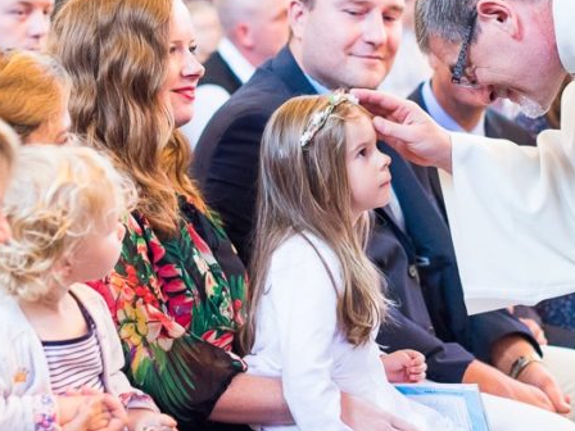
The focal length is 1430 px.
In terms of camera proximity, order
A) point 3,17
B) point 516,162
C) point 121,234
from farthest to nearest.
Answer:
point 3,17
point 516,162
point 121,234

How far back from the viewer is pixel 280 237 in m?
2.78

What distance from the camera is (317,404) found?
264cm

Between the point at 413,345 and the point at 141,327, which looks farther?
the point at 413,345

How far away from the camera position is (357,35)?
335 centimetres

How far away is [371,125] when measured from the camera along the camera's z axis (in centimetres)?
283

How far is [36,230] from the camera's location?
2185 mm

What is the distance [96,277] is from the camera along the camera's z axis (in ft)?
7.53

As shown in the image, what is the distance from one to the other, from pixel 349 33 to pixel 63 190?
132 cm

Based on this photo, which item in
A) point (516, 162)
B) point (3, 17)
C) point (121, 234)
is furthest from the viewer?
point (3, 17)

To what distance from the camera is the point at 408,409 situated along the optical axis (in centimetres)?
285

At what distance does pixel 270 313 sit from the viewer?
2779 mm

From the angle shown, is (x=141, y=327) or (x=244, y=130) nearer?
(x=141, y=327)

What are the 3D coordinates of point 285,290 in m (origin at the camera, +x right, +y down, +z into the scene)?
(0.00, 0.14, 2.72)

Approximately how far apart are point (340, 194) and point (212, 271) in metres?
0.29

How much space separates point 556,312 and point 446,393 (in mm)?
1321

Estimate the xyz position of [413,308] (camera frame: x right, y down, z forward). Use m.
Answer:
(0.29, 0.22, 3.34)

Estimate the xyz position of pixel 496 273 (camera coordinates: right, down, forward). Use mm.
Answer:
(426, 119, 2921)

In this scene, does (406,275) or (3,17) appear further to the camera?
(3,17)

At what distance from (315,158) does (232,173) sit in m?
0.38

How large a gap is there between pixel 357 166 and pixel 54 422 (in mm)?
868

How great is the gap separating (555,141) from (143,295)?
91cm

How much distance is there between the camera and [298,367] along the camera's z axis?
8.72 ft
